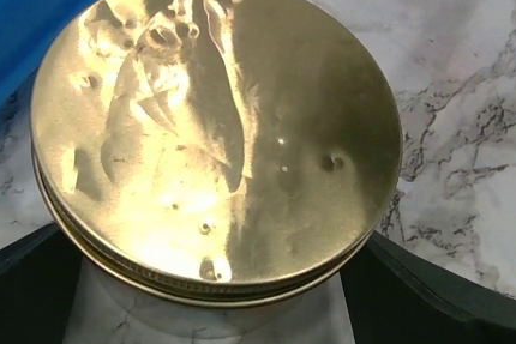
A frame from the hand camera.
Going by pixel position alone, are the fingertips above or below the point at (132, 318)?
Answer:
above
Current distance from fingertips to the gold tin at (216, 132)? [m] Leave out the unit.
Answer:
0.059
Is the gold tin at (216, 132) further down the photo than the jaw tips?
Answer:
no
